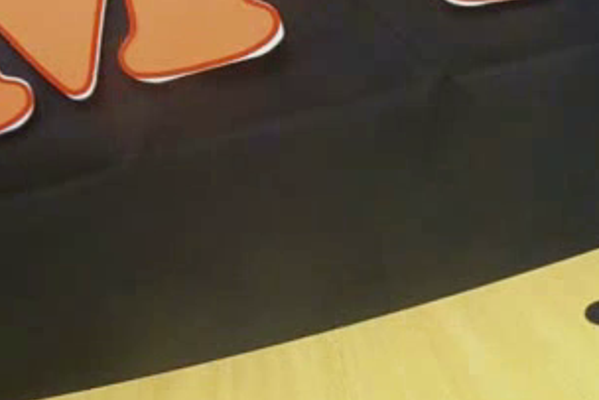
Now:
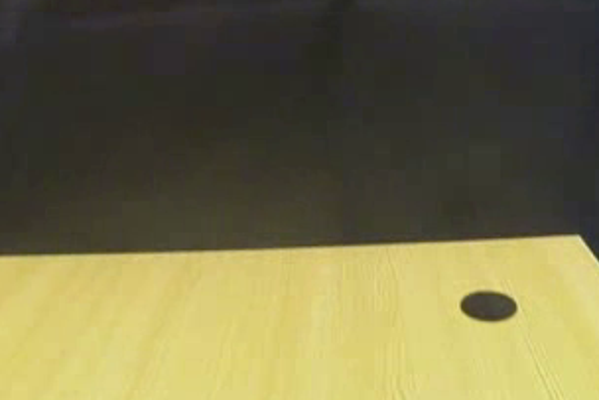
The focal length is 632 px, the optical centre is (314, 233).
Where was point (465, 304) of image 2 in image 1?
[589, 315]
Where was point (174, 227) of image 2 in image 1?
[314, 311]
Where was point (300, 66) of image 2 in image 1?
[413, 143]
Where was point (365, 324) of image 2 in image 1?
[534, 353]
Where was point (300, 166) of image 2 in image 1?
[423, 231]
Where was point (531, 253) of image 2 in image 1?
out of view
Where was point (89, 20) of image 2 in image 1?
[209, 133]
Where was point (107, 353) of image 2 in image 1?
out of view
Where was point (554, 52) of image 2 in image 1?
out of view
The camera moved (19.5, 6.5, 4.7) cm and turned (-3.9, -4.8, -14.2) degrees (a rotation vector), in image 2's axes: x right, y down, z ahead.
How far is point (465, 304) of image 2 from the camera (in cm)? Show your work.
Same point in image 1: (589, 315)
Lens distortion: too large to triangulate
Estimated depth ≈ 57.3 cm
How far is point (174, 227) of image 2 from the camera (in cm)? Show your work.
Same point in image 1: (314, 311)
Lens distortion: too large to triangulate
Estimated depth ≈ 68.5 cm
